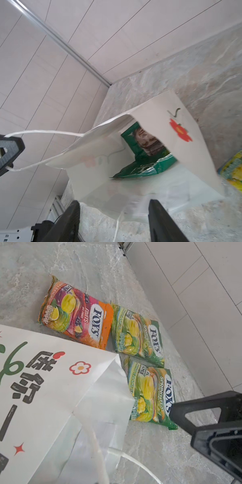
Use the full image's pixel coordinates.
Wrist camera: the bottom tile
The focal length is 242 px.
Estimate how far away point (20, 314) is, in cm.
50.3
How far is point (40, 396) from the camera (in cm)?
18.2
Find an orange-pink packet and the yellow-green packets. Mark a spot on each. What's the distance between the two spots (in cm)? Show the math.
Orange-pink packet: pixel (75, 318), depth ≈ 55.5 cm
Yellow-green packets: pixel (137, 334), depth ≈ 65.0 cm
Difference across the image ≈ 15.8 cm
Depth difference = 65.0 − 55.5 = 9.5 cm
Distance = √(difference across the image² + depth difference²) = √(15.8² + 9.5²) = 18.4 cm
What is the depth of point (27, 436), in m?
0.162
